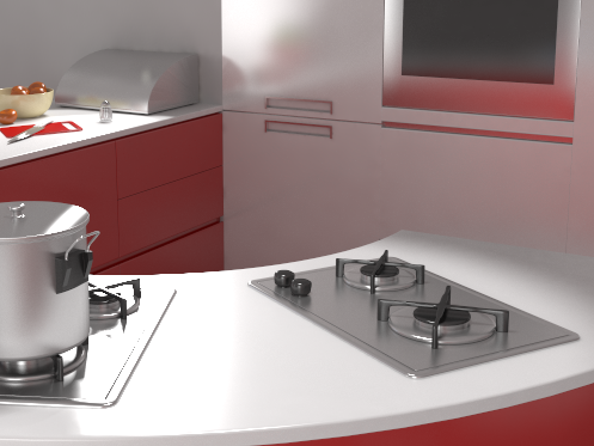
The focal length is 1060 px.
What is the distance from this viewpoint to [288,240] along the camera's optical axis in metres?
3.66

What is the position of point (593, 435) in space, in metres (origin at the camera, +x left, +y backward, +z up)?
(-0.40, -1.46, -0.28)

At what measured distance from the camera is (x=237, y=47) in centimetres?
358

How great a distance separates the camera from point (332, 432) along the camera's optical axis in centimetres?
127

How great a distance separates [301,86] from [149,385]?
2.25 meters

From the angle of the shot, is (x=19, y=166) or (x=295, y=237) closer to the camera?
(x=19, y=166)

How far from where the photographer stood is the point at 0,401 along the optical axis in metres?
1.29

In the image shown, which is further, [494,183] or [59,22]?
[59,22]

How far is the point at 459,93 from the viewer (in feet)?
10.6

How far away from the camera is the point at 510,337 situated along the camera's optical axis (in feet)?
5.00

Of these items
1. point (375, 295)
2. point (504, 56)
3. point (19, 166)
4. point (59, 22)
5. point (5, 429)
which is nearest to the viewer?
point (5, 429)

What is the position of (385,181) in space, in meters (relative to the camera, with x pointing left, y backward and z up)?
(-0.28, -3.43, 0.14)

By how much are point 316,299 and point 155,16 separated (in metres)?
2.27

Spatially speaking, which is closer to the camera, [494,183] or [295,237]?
[494,183]

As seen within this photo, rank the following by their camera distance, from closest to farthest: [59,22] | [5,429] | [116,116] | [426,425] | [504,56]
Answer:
[5,429], [426,425], [504,56], [116,116], [59,22]

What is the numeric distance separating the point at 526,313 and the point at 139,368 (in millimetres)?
594

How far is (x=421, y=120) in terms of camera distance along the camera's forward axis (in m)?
3.32

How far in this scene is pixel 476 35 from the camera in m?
3.18

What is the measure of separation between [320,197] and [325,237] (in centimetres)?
14

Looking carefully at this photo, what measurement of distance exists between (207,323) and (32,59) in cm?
273

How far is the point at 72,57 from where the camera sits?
3.94m

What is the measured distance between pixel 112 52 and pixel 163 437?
2714mm

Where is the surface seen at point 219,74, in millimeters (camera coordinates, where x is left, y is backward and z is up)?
(269, -3640, 513)
